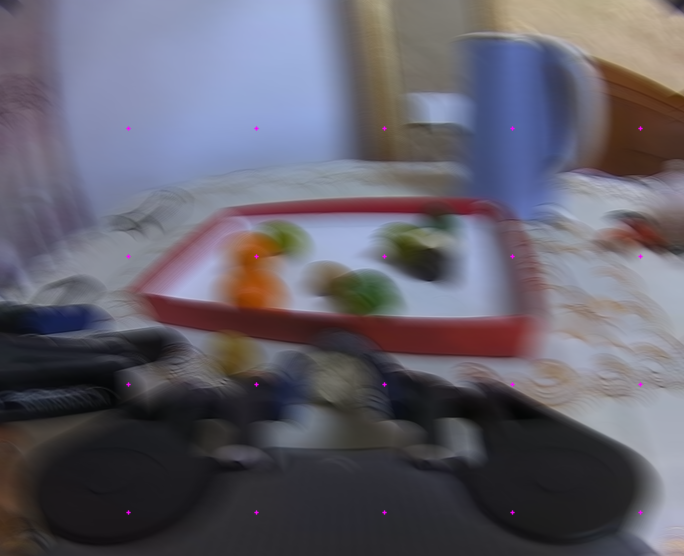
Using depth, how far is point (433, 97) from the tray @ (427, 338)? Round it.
The Euclidean distance from point (433, 97) to the tray @ (427, 338) measures 81 centimetres.

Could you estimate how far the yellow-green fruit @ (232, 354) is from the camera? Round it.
In camera coordinates, the yellow-green fruit @ (232, 354) has a depth of 19 centimetres.

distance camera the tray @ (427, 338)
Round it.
From the look of it, the tray @ (427, 338) is 18 centimetres from the camera.

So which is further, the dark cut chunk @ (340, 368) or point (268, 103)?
Looking at the dark cut chunk @ (340, 368) and point (268, 103), the one further back is point (268, 103).

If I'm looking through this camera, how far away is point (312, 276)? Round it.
Point (312, 276) has a depth from the camera of 29 centimetres.

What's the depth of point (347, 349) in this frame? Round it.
The range from the camera to point (347, 349) is 14 centimetres.

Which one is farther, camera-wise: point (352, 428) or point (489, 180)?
Between point (352, 428) and point (489, 180), the object deeper in the scene is point (489, 180).

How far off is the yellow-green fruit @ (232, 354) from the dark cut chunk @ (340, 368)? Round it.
Taking depth into account, the dark cut chunk @ (340, 368) and the yellow-green fruit @ (232, 354) are 9 centimetres apart.

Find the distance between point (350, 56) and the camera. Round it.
The distance between the camera and point (350, 56) comes out to 76 centimetres.

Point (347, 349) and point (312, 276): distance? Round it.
A string stretched from point (347, 349) to point (312, 276) would measure 16 centimetres.

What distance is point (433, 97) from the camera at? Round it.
The distance from the camera to point (433, 97) is 74 centimetres.

